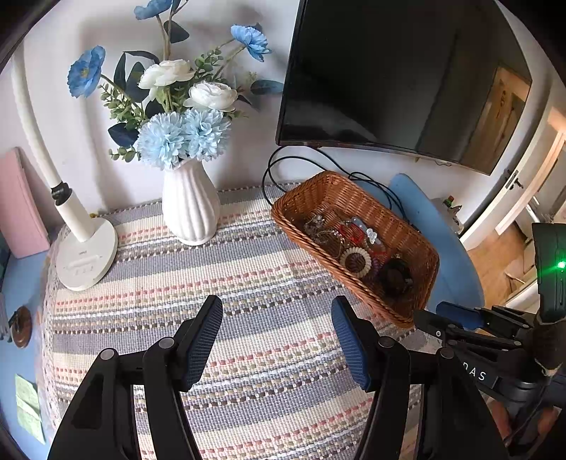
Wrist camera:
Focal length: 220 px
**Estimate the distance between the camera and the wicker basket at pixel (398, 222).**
37.4 centimetres.

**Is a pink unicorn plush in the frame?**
Nope

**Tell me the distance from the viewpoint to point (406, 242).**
Estimated at 37.2 centimetres.

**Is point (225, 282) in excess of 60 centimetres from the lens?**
Nope

